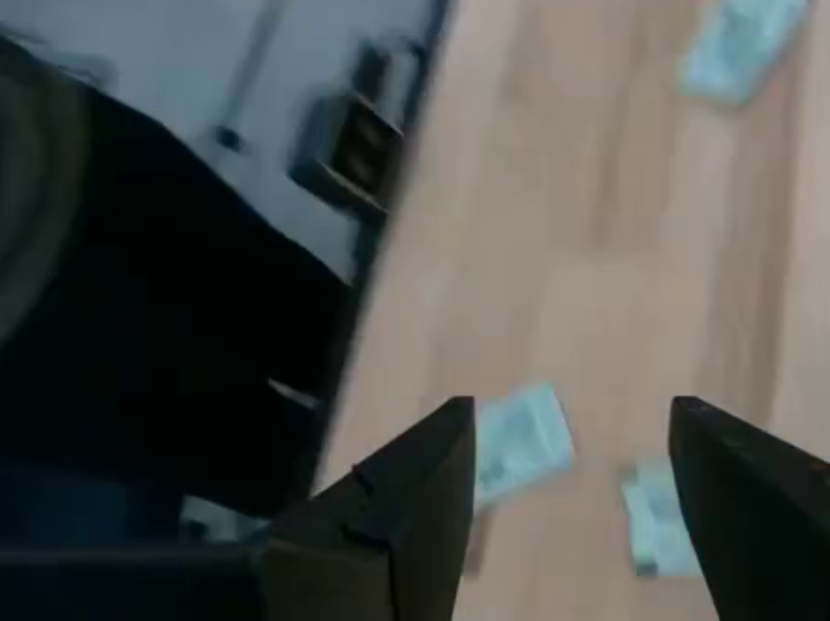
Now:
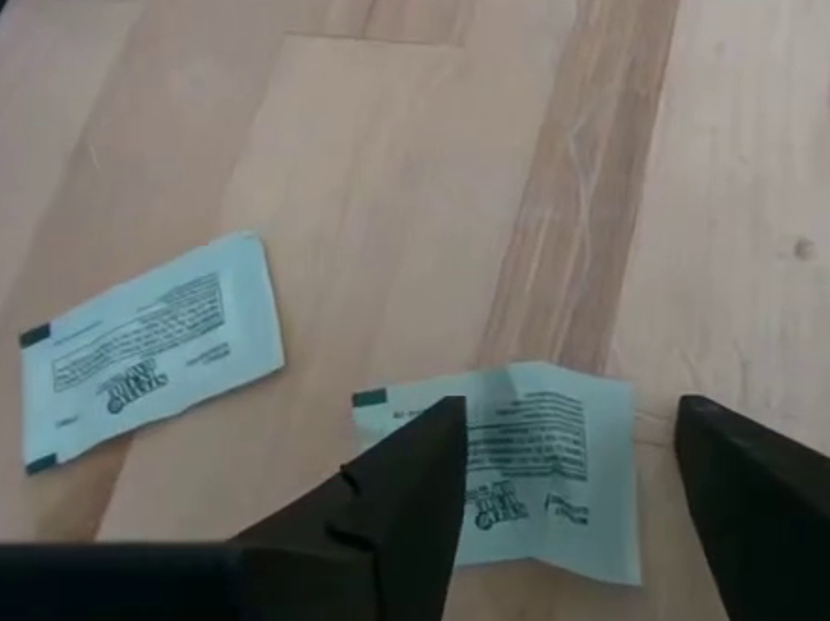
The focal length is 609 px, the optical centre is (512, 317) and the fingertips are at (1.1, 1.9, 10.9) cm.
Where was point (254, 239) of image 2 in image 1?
[548, 385]
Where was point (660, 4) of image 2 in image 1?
[782, 216]
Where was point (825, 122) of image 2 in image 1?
out of view
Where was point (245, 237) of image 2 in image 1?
[543, 384]
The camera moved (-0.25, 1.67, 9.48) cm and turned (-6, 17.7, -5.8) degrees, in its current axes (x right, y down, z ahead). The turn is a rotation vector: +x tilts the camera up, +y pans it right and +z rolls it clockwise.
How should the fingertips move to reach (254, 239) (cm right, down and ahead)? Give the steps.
Match in image 1: (548, 385)
Lens distortion: small
Without the rotation = (548, 385) rotated by (6, -17.7, 5.8) degrees = (353, 315)
Disparity in x = 353 − 254 = 99 px
Pixels from centre = 353 − 512 = -159 px
Depth = (focal length × move right − pixels from centre × move ahead) ÷ disparity = (609 × (-0.25) − (-159) × 9.48) ÷ 99 = (-152.25 − (-1507.32)) ÷ 99 = 1355.07 ÷ 99 = 13.7 cm
Right of the camera = (x − centre x) × depth ÷ focal length = (254 − 512) × 13.7 ÷ 609 = -5.8 cm
Down from the camera = (y − centre y) × depth ÷ focal length = (239 − 317) × 13.7 ÷ 609 = -1.8 cm
Offset = (right, down, depth) − fingertips = (-5.8, -1.8, 13.7) − (1.1, 1.9, 10.9) = (-6.9, -3.7, 2.8) cm
Between the fingers? no
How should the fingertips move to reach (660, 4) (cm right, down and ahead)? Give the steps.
Match in image 1: (782, 216)
Lens distortion: small
Without the rotation = (782, 216) rotated by (6, -17.7, 5.8) degrees = (593, 177)
Disparity in y = 177 − 4 = 173 px
Pixels from centre = 177 − 317 = -140 px
Depth = (focal length × move down − pixels from centre × move ahead) ÷ disparity = (609 × 1.67 − (-140) × 9.48) ÷ 173 = (1017.03 − (-1327.2)) ÷ 173 = 2344.23 ÷ 173 = 13.6 cm
Right of the camera = (x − centre x) × depth ÷ focal length = (660 − 512) × 13.6 ÷ 609 = 3.3 cm
Down from the camera = (y − centre y) × depth ÷ focal length = (4 − 317) × 13.6 ÷ 609 = -7.0 cm
Offset = (right, down, depth) − fingertips = (3.3, -7.0, 13.6) − (1.1, 1.9, 10.9) = (2.2, -8.9, 2.7) cm
Between the fingers? no
